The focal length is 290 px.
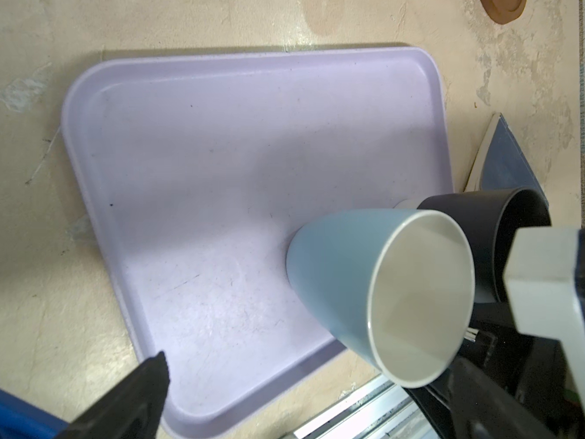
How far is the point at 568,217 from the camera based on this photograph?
0.484 m

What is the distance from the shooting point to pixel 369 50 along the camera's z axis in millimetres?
237

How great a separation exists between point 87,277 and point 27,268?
26 mm

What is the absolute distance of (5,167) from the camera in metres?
0.151

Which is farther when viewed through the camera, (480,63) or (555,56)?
(555,56)

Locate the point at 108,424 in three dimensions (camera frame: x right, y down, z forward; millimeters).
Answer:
(-43, 45, 72)

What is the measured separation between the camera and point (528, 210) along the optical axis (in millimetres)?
207

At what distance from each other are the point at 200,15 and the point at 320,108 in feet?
0.328

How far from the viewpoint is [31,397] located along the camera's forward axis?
0.163 metres

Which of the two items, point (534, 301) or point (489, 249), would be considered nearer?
point (534, 301)

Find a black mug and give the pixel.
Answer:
(507, 210)

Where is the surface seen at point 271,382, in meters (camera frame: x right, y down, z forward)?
(-0.015, 0.113, 0.223)

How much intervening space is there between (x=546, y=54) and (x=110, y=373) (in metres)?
0.633

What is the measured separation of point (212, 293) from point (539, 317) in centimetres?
17.3

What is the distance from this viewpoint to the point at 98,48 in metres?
0.164

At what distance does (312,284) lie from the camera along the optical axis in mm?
182

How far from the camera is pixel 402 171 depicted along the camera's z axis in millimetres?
276

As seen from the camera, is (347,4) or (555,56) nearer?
(347,4)
